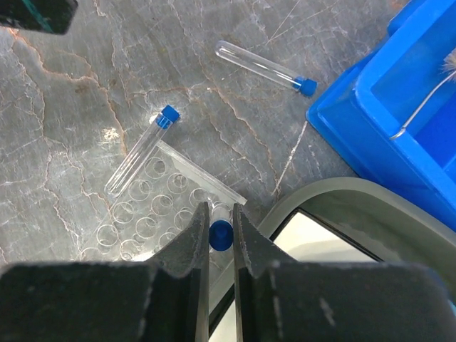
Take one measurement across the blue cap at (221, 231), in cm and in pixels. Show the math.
Physical size ≈ 1.5 cm
Endpoints: (221, 220), (221, 251)
Apparent size = 251 - 220 = 31 px
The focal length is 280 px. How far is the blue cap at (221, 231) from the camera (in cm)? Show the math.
Depth = focal length × physical size / apparent size = 280 × 1.5 / 31 = 13.5 cm
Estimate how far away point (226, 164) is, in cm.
23.1
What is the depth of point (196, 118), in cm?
22.7
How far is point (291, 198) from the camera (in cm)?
17.3
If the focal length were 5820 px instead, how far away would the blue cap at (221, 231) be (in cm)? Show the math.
Depth = focal length × physical size / apparent size = 5820 × 1.5 / 31 = 281.6 cm
